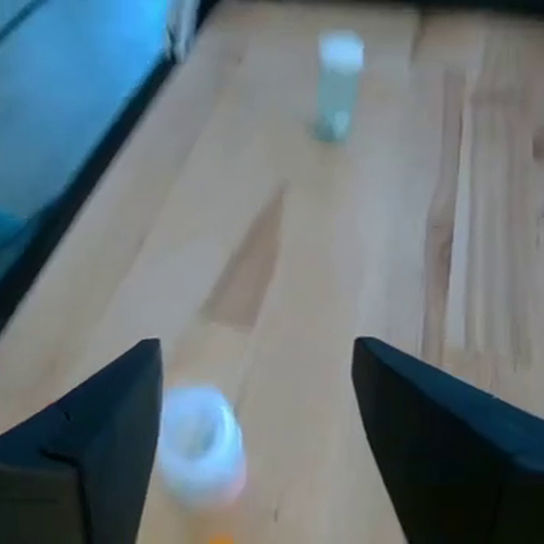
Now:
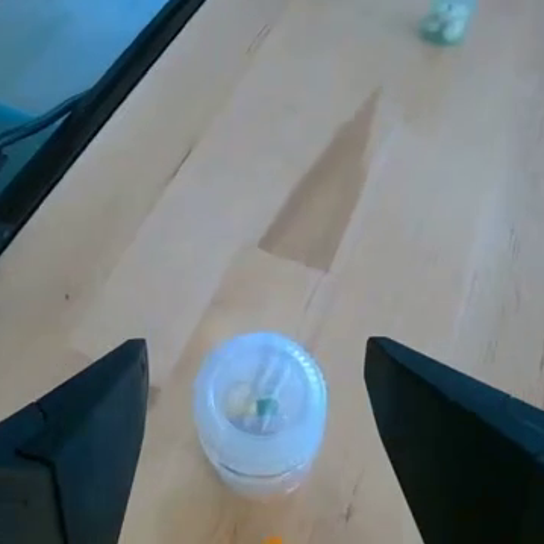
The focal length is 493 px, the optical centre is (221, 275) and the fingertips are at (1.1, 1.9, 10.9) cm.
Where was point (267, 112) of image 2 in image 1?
[200, 206]
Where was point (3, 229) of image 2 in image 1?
out of view
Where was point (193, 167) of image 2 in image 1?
[146, 257]
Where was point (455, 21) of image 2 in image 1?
[339, 123]
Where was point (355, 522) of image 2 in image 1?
[282, 522]
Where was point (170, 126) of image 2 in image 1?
[124, 222]
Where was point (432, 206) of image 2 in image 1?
[329, 272]
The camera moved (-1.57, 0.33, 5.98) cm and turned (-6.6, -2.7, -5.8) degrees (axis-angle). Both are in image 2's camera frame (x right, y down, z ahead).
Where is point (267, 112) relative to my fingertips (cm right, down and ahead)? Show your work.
Match in image 1: (200, 206)
Lens distortion: small
Without the rotation = (200, 206) rotated by (6.6, 2.7, 5.8) degrees = (233, 146)
Shift in x = 233 − 267 = -34 px
Pixels from centre = 233 − 221 = 12 px
Depth = (focal length × move right − pixels from centre × move ahead) / shift = (493 × (-1.57) − 12 × 5.98) / (-34) = (-774.01 − 71.76) / (-34) = -845.77 / (-34) = 24.9 cm
Right of the camera = (x − centre x) × depth / focal length = (267 − 221) × 24.9 / 493 = 2.3 cm
Down from the camera = (y − centre y) × depth / focal length = (112 − 275) × 24.9 / 493 = -8.2 cm
From the fingertips = (right, down, depth) − fingertips = (2.3, -8.2, 24.9) − (1.1, 1.9, 10.9) = (1.2, -10.1, 14.0) cm
Would the fingertips close on that exact spot? no
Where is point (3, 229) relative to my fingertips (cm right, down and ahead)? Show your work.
Match in image 1: out of view, so can't triangulate
Depth ≈ 21.7 cm
Right of the camera = (x − centre x) × depth / focal length = (3 − 221) × 21.7 / 493 = -9.6 cm
Down from the camera = (y − centre y) × depth / focal length = (229 − 275) × 21.7 / 493 = -2.0 cm
From the fingertips = (right, down, depth) − fingertips = (-9.6, -2.0, 21.7) − (1.1, 1.9, 10.9) = (-10.7, -3.9, 10.8) cm
Would the fingertips close on that exact spot? no
